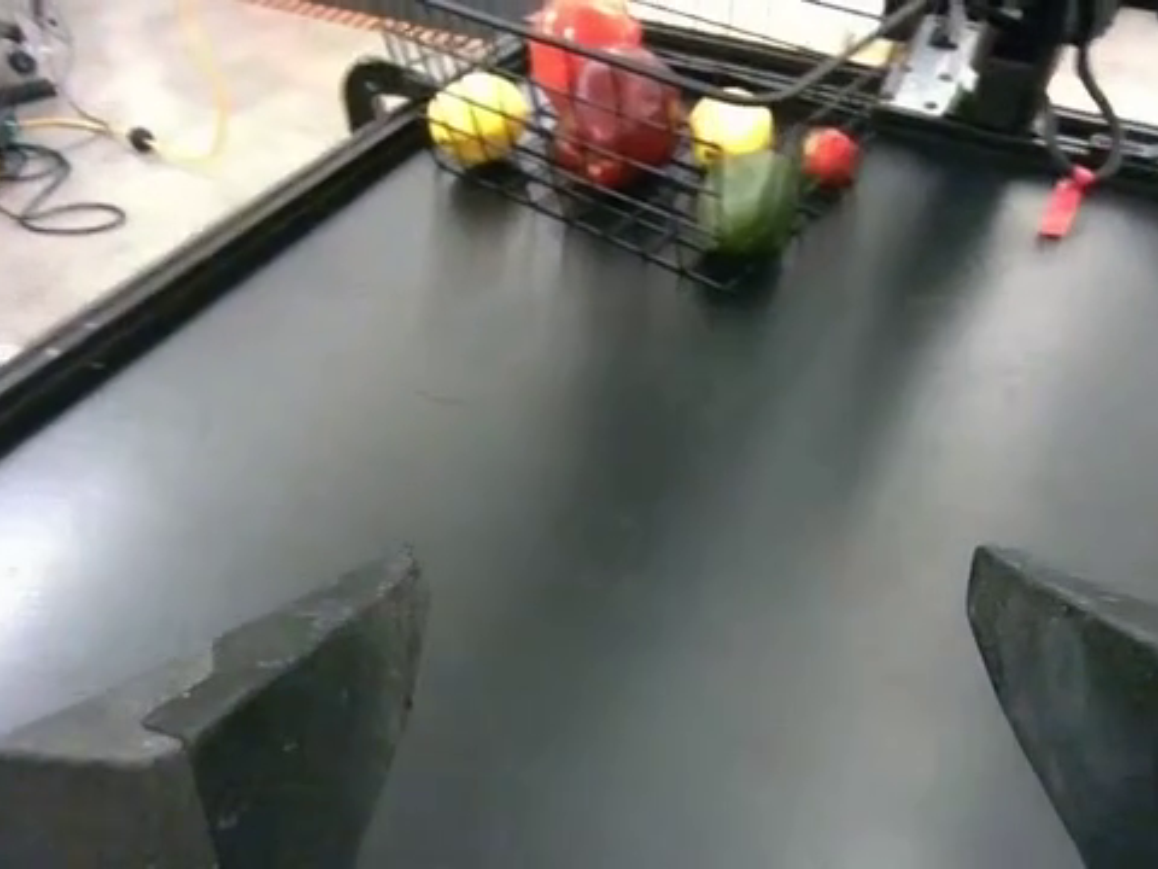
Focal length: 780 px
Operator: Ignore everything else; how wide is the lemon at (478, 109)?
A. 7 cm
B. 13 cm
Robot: A. 7 cm
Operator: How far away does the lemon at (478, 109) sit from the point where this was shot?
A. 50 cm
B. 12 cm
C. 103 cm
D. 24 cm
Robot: A. 50 cm
